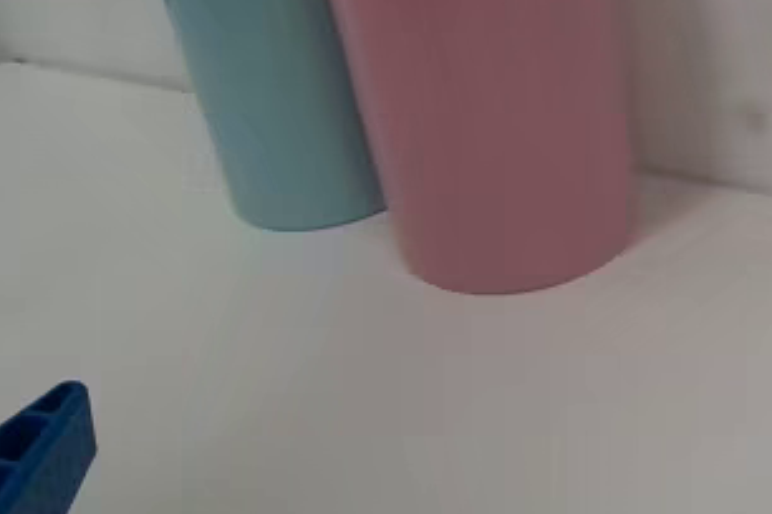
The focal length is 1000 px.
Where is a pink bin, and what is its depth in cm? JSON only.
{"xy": [478, 21], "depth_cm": 48.1}
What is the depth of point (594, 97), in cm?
52.9
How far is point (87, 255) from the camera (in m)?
0.676
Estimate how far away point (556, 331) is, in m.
0.516
